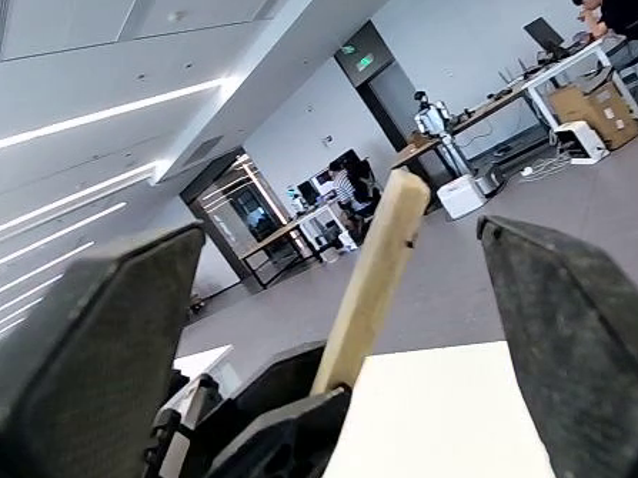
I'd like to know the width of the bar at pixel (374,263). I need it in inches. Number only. 0.8
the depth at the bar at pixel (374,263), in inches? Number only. 7.0
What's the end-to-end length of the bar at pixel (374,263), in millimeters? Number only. 99
